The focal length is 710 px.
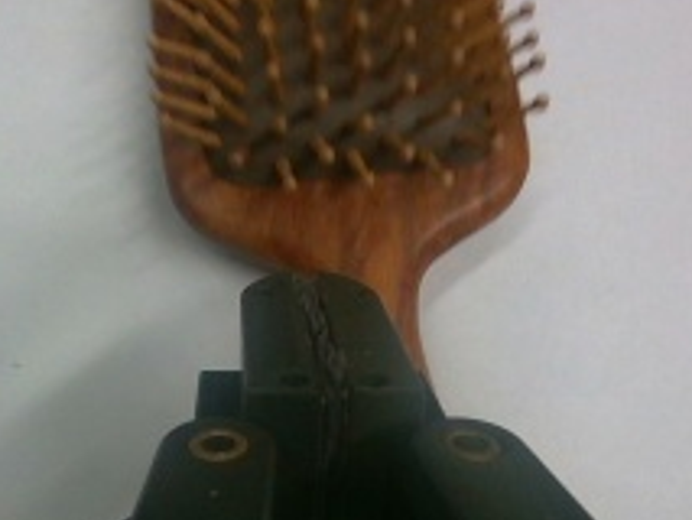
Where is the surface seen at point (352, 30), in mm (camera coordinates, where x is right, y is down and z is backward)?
(1, -50, -161)

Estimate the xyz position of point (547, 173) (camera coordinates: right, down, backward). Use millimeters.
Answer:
(49, -21, -185)

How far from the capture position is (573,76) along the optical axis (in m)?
0.20

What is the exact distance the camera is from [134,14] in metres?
0.18

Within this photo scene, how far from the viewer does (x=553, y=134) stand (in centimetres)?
19.0

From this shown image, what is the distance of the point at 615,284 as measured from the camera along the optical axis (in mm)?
177

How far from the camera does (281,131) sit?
0.15 metres

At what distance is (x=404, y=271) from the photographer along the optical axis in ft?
0.50

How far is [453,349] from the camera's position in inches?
6.47

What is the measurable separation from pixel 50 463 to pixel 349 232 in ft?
0.26

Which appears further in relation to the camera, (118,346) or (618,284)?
(618,284)

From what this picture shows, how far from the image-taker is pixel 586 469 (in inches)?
6.27

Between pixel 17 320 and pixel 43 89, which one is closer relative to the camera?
pixel 17 320

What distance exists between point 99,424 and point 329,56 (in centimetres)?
9.5

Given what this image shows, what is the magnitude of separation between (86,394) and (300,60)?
3.46 inches

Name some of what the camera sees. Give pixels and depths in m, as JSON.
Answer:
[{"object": "brush", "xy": [346, 86], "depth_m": 0.157}]

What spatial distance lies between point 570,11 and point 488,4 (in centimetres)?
4.3
